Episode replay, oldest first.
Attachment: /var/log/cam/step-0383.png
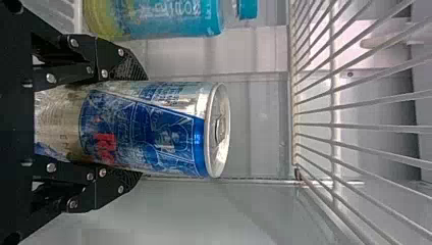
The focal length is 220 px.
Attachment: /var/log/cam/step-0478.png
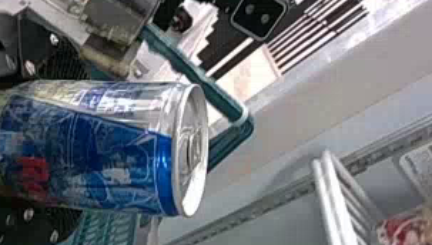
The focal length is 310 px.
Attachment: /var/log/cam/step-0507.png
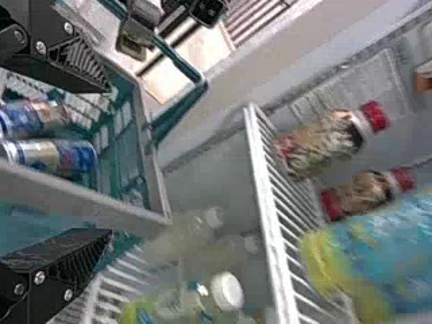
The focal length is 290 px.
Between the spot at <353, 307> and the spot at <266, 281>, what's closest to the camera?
The spot at <353, 307>
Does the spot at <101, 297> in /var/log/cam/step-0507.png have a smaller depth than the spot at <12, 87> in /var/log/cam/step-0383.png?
No
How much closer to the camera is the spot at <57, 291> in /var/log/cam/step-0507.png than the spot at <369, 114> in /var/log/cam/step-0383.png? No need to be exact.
264 millimeters
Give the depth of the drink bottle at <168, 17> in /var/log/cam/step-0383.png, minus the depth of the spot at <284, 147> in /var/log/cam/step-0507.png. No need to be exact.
-114 millimeters
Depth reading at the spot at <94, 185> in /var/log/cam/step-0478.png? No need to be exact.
Approx. 111 millimeters
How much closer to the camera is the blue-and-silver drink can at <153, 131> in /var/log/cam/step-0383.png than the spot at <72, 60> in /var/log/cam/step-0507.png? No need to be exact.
24 millimeters
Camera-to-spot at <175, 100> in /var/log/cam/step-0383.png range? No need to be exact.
Approx. 115 millimeters
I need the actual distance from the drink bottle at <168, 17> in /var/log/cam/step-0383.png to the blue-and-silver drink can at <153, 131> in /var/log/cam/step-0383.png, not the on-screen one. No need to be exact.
Approx. 186 millimeters
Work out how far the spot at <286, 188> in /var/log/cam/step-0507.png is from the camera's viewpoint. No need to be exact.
Approx. 380 millimeters
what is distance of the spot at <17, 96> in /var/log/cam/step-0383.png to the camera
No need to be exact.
Approx. 81 millimeters
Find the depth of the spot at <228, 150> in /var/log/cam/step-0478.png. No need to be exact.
Approx. 248 millimeters
